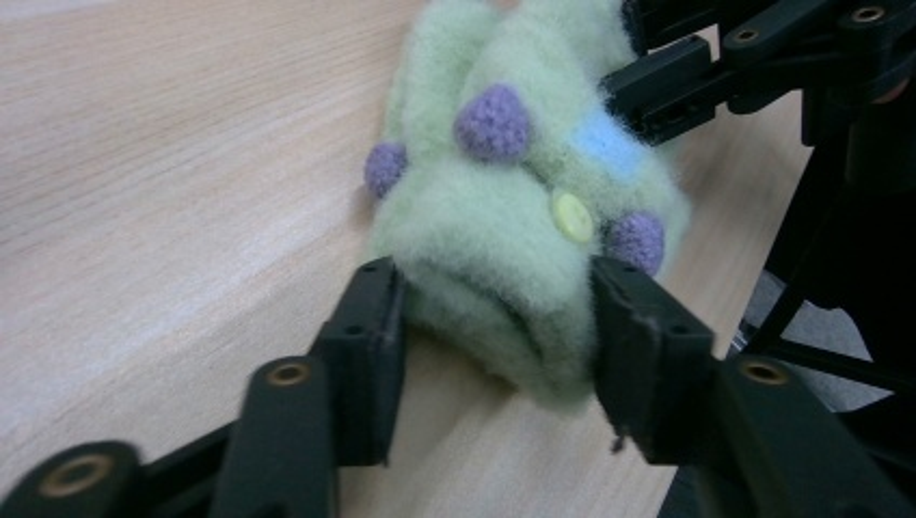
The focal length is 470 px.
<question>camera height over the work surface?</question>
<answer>0.102 m.</answer>
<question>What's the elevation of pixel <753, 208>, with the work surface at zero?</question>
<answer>0.000 m.</answer>
